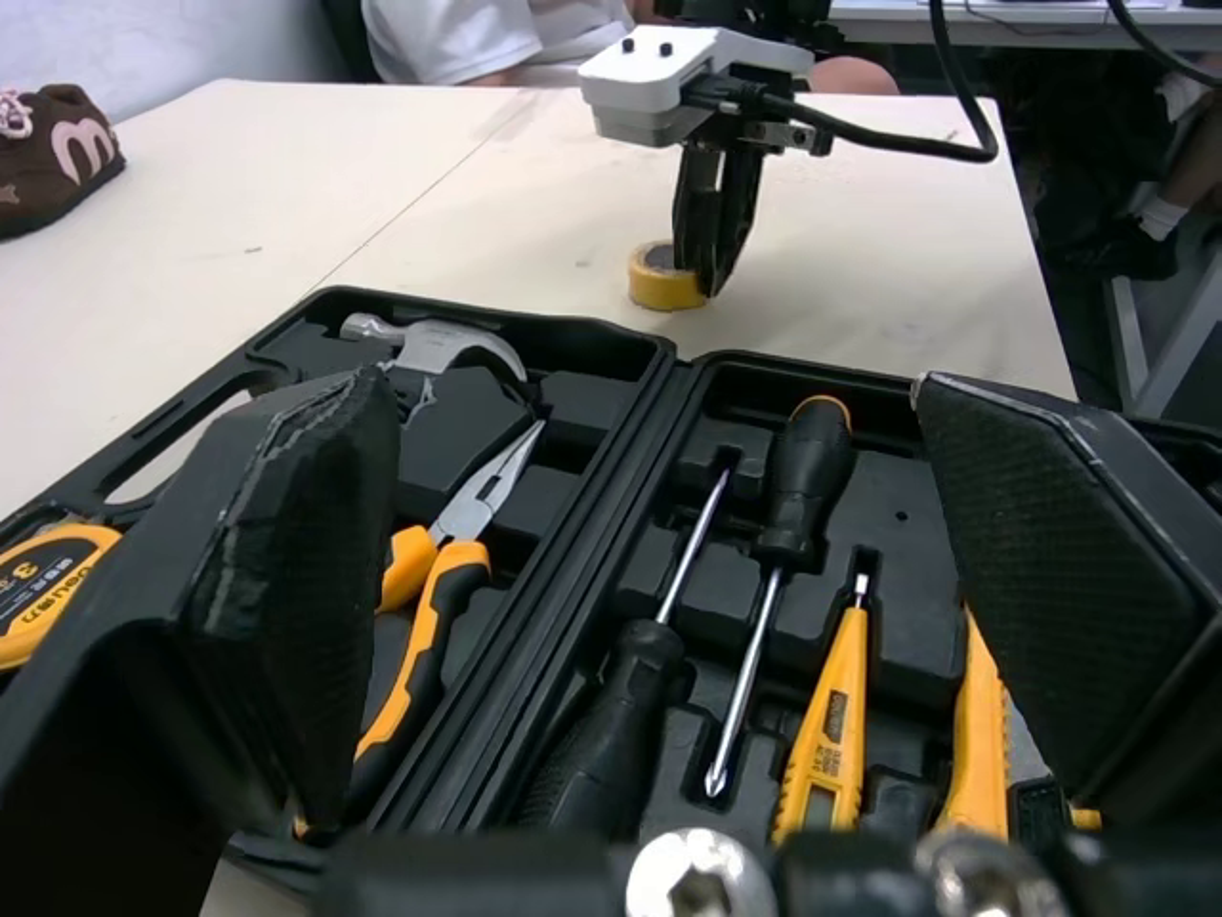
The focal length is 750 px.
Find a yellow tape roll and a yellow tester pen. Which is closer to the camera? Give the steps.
Yellow tape roll: at (659, 287), depth ≈ 38.3 cm
Yellow tester pen: at (825, 772), depth ≈ 18.8 cm
Compare the depths: 18.8 < 38.3
Answer: yellow tester pen
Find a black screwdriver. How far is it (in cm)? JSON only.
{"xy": [592, 784], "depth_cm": 18.0}
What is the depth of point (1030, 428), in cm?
7.4
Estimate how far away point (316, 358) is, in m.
0.333
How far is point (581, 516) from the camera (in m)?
0.246
